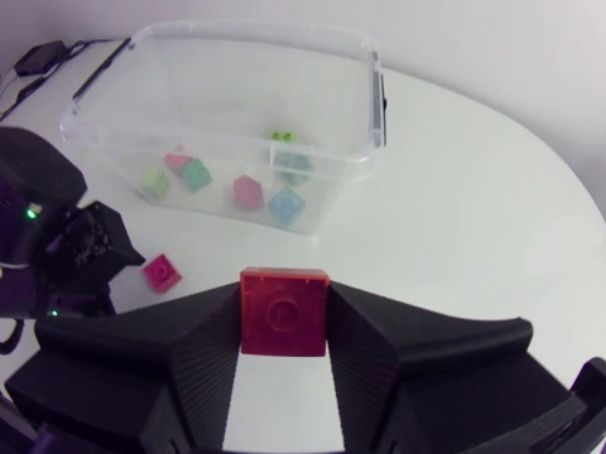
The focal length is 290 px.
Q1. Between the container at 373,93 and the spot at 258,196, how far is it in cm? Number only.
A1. 13.8

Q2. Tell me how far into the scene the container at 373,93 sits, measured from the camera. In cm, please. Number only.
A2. 22.2

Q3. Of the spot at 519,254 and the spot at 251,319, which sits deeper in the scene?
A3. spot at 519,254

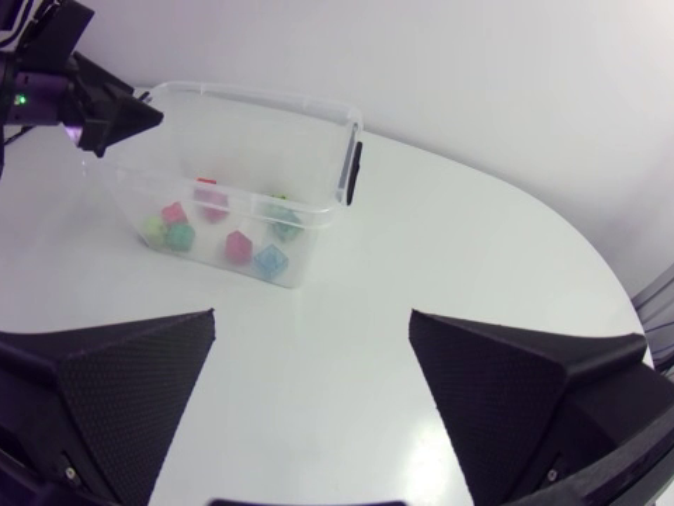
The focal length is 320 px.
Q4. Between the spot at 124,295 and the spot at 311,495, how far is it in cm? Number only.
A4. 33.4

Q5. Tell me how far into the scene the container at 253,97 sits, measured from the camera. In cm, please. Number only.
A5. 35.7

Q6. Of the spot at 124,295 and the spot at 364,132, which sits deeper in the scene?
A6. spot at 364,132

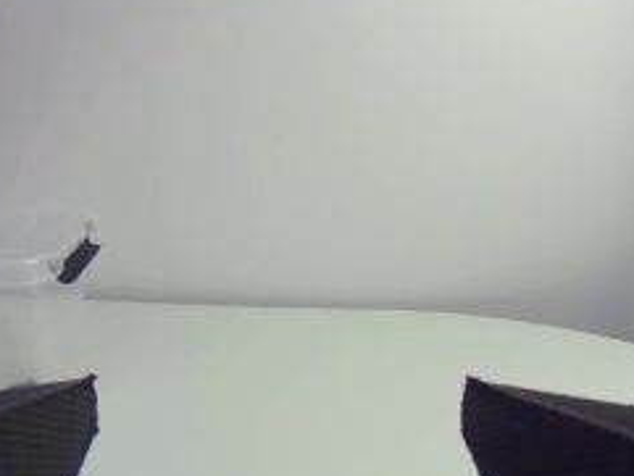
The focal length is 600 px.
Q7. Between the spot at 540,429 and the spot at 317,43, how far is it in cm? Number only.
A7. 71.6

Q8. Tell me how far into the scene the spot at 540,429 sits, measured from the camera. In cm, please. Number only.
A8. 7.9

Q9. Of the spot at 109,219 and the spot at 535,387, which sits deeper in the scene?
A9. spot at 109,219

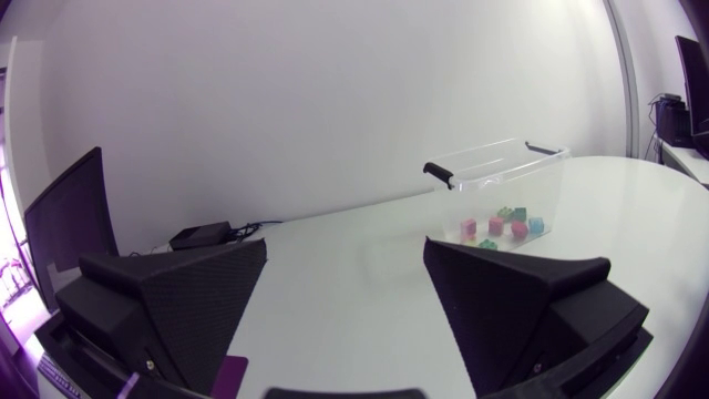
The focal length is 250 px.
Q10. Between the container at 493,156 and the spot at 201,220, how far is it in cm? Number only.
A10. 101.3

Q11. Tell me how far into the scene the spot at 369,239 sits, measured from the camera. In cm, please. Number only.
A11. 60.6

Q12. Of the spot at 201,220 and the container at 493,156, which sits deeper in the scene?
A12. spot at 201,220

